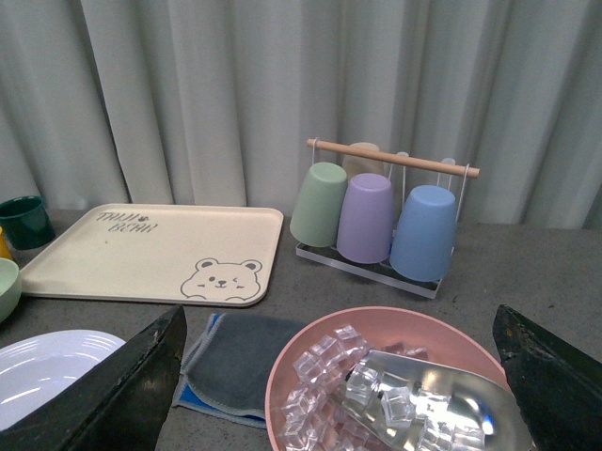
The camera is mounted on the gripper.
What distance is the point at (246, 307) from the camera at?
52.0 cm
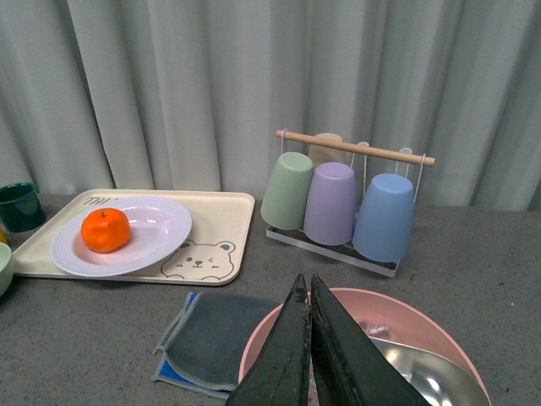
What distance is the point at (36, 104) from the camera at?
63.9 cm
